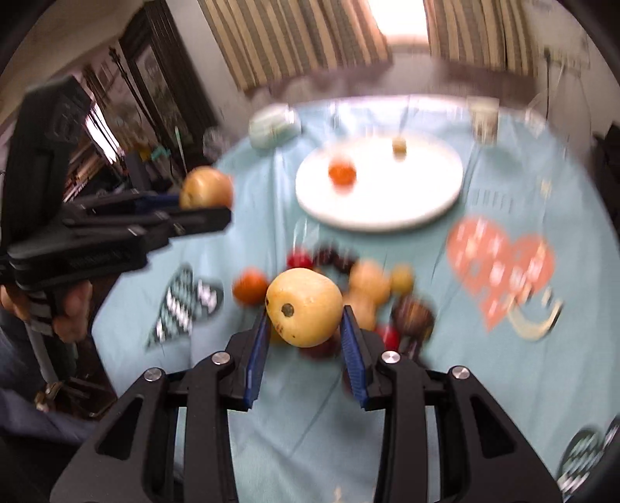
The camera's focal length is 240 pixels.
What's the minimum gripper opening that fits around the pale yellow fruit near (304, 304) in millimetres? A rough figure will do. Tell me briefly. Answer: The pale yellow fruit near (304, 304) measures 36 millimetres across.
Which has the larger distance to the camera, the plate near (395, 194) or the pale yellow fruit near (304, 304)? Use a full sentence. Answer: Given the plate near (395, 194) and the pale yellow fruit near (304, 304), the farther one from the lens is the plate.
